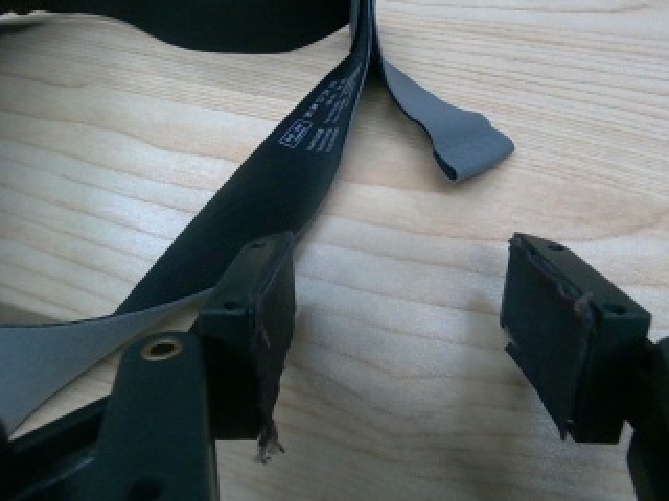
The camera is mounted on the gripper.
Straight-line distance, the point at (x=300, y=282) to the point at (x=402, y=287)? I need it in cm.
2.6cm.
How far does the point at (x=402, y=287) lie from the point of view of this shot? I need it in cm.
11.3cm.
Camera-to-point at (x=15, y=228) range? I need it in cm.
12.6cm.
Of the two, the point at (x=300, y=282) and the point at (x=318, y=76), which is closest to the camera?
The point at (x=300, y=282).
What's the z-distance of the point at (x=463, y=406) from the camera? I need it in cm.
9.8cm.
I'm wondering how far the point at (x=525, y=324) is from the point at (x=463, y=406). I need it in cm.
2.6cm.
